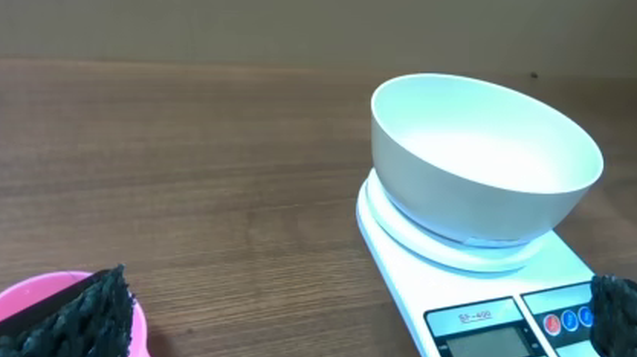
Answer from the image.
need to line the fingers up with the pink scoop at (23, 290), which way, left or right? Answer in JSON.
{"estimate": "left"}
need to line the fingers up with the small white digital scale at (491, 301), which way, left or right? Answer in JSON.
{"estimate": "right"}
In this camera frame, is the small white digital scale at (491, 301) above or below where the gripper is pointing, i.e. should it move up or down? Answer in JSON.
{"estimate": "down"}
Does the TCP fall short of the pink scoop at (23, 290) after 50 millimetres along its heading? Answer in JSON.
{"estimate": true}
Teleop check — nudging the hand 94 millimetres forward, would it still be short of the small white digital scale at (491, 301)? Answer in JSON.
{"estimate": true}
